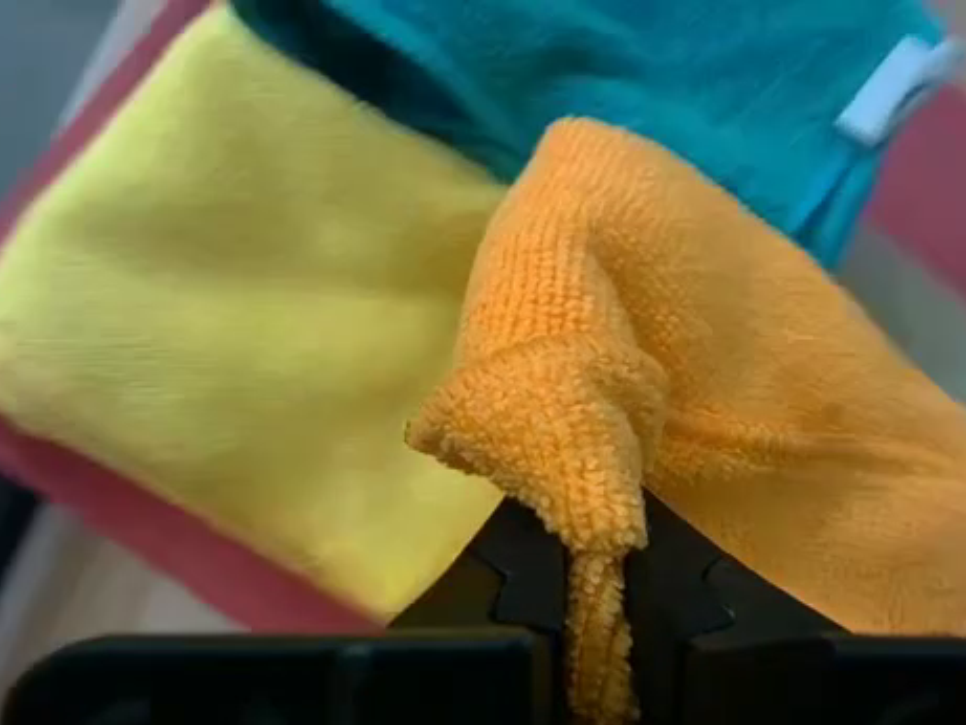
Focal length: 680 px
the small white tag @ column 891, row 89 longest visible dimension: 3 cm
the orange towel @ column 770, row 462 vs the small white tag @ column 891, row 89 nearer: the orange towel
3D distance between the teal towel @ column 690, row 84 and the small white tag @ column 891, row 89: 5 cm
